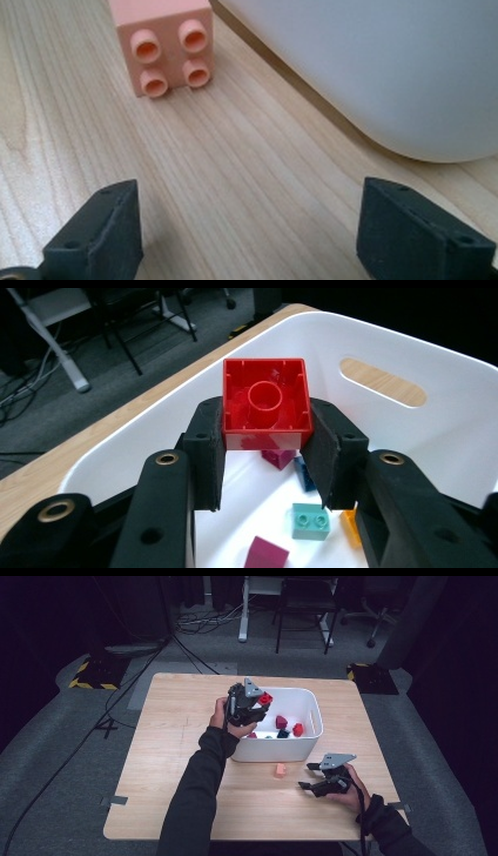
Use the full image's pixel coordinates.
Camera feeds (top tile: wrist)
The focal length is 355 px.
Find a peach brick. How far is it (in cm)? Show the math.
Position in the image: (163, 36)
Endpoints: (122, 46), (212, 27)
Apparent size = √((212 - 122)² + (46 - 27)²) = 92 px
True size ≈ 3.1 cm
Depth = focal length · true size / apparent size = 355 · 3.1 / 92 = 12.0 cm
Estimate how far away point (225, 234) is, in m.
0.108
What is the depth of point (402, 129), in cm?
10.3
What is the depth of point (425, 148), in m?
0.104
